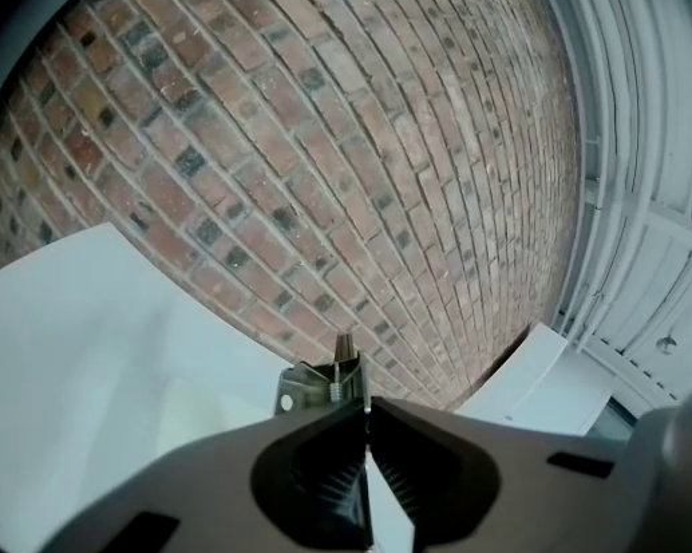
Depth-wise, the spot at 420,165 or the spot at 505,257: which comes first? the spot at 420,165
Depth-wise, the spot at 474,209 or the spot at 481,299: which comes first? the spot at 474,209
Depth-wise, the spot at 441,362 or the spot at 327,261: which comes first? the spot at 327,261
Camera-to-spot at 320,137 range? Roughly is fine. around 32cm
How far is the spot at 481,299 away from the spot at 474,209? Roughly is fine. around 40cm
